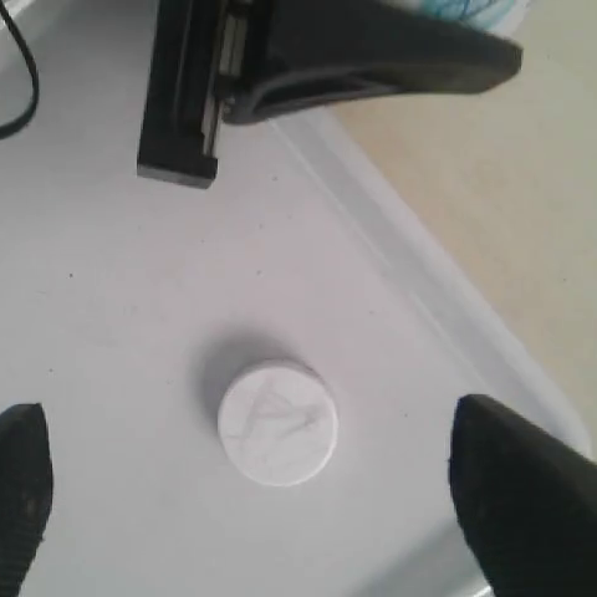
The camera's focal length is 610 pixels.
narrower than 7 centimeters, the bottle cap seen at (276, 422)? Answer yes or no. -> yes
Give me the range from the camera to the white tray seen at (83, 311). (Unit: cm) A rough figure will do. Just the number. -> 22
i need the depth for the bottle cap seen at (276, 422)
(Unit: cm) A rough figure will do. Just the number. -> 20
